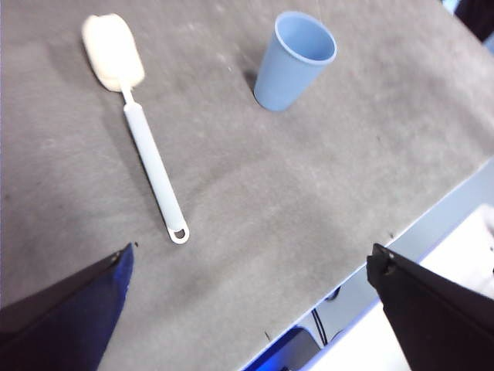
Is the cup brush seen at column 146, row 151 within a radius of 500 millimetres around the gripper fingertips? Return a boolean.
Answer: True
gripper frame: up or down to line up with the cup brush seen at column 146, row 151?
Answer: Down
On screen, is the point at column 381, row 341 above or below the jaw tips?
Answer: Below
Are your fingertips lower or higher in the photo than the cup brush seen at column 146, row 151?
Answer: Lower
